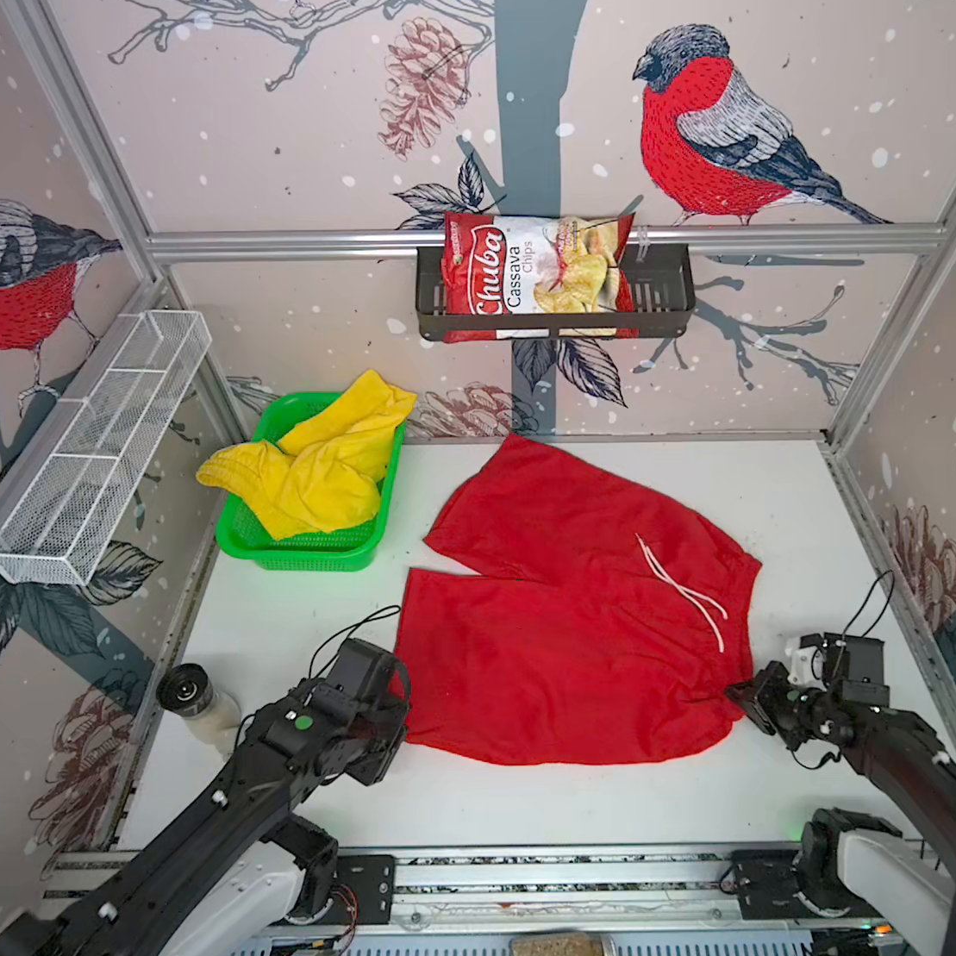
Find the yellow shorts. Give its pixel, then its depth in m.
(325, 471), 1.061 m
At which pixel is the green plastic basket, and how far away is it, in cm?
(240, 534), 102.0 cm
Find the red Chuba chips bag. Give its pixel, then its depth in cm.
(491, 264), 89.0 cm
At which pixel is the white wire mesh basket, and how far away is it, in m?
(157, 351), 0.931 m
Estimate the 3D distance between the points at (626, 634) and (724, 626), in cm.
15.0
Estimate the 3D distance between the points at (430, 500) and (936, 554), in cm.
83.9
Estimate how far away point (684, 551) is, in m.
1.053
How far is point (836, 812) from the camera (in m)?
0.689
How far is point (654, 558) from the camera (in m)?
1.045
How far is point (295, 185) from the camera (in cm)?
90.3
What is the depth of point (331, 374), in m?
1.149
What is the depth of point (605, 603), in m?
0.975
